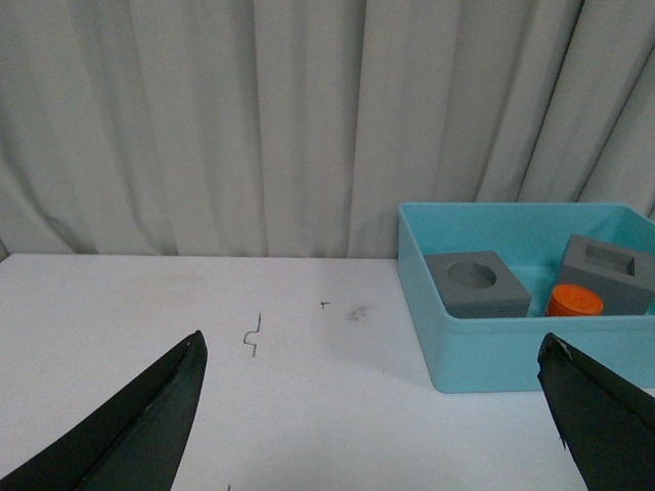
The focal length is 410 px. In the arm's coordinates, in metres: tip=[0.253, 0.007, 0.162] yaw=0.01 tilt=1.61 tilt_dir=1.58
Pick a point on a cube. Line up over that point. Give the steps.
Cube: at (476, 283)
Going straight down, the gripper lands: below the image
Error right in the image ≈ 0.159 m
Error up in the image ≈ 0.290 m
Image right, in the arm's axes = (cos(yaw), sin(yaw)) = (cos(0.01), sin(0.01)) = (1.000, 0.010)
Image up, in the arm's axes = (-sin(yaw), cos(yaw)) = (-0.010, 1.000)
Move = error right × image right + error up × image up = 0.159 × (1.000, 0.010) + 0.290 × (-0.010, 1.000) = (0.156, 0.292) m
Goal = tip + move = (0.253, 0.007) + (0.156, 0.292) = (0.409, 0.299) m
Length of the move = √(0.156² + 0.292²) = 0.331 m
Lined up to begin with (within 0.02 m)? 0.331 ≥ 0.02, so no
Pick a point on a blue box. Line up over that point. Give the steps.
Blue box: at (474, 355)
Going straight down, the gripper lands: below the image
Error right in the image ≈ 0.131 m
Error up in the image ≈ 0.200 m
Image right, in the arm's axes = (cos(yaw), sin(yaw)) = (cos(0.01), sin(0.01)) = (1.000, 0.010)
Image up, in the arm's axes = (-sin(yaw), cos(yaw)) = (-0.010, 1.000)
Move = error right × image right + error up × image up = 0.131 × (1.000, 0.010) + 0.200 × (-0.010, 1.000) = (0.129, 0.201) m
Goal = tip + move = (0.253, 0.007) + (0.129, 0.201) = (0.382, 0.208) m
Length of the move = √(0.129² + 0.201²) = 0.239 m
Lined up to begin with (within 0.02 m)? 0.239 ≥ 0.02, so no
